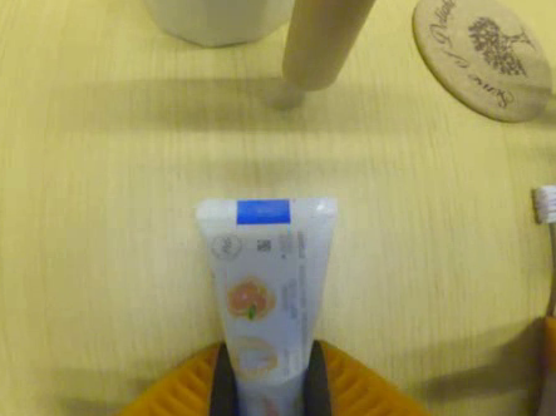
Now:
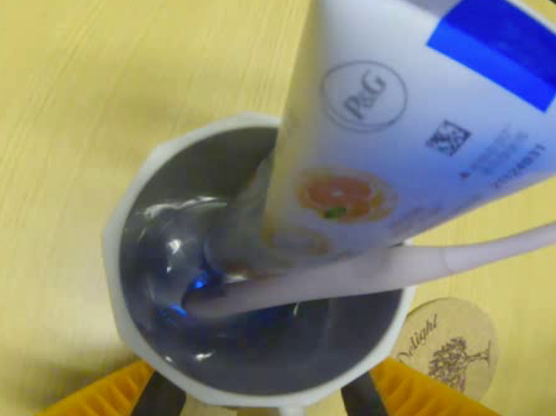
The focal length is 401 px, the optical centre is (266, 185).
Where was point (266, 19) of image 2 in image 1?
hidden
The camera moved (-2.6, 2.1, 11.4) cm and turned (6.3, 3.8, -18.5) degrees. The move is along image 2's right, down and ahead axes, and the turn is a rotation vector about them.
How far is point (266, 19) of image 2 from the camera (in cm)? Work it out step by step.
Match in image 1: hidden, so can't triangulate
Estimated depth ≈ 25.9 cm
